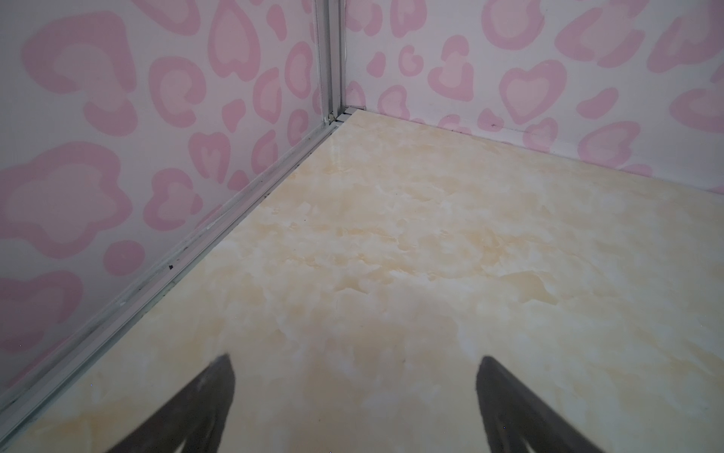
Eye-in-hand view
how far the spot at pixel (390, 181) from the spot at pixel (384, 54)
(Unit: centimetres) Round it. about 22 cm
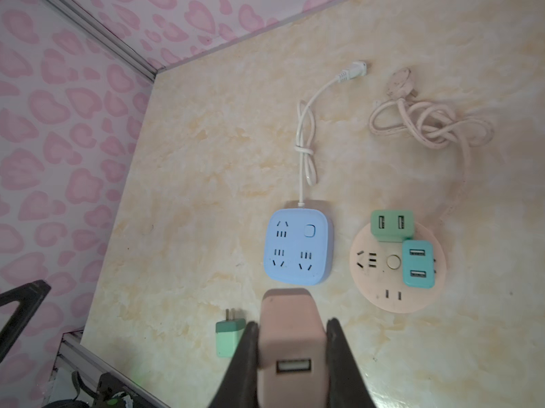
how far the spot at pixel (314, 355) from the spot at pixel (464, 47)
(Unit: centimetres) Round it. about 41 cm
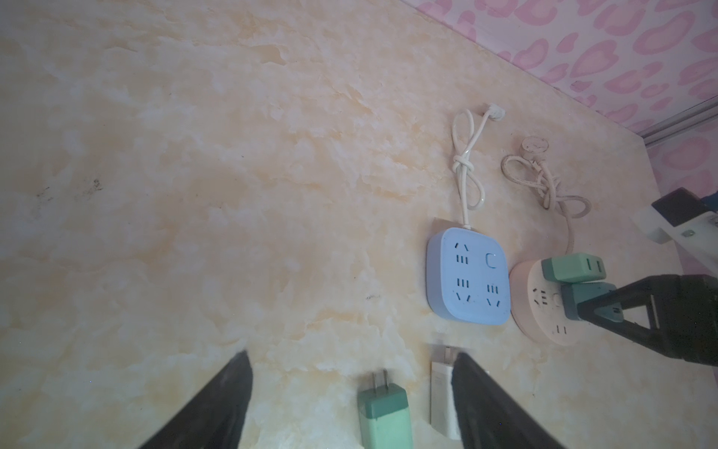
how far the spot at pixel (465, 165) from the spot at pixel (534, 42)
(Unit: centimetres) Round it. about 38 cm
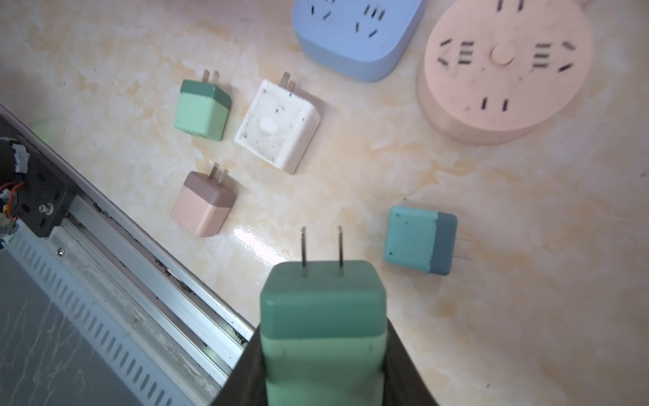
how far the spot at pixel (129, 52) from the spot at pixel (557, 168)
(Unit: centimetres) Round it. about 44 cm
